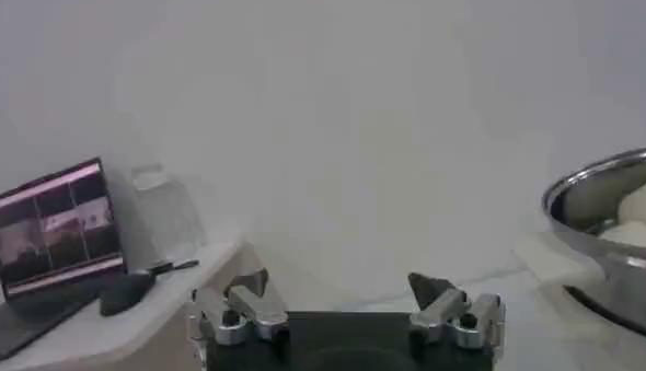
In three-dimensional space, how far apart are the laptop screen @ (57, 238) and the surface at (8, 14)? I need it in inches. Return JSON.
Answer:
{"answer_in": 19.2}
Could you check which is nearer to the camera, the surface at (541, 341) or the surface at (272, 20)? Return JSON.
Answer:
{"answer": "surface at (541, 341)"}
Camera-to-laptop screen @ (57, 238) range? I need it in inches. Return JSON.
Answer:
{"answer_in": 31.7}
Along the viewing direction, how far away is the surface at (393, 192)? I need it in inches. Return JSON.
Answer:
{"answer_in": 27.0}
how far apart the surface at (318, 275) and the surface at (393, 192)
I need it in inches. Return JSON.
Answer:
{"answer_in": 9.3}
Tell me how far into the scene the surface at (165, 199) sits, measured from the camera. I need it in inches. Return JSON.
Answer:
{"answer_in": 29.8}
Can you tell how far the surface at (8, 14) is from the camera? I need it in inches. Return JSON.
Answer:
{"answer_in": 30.0}
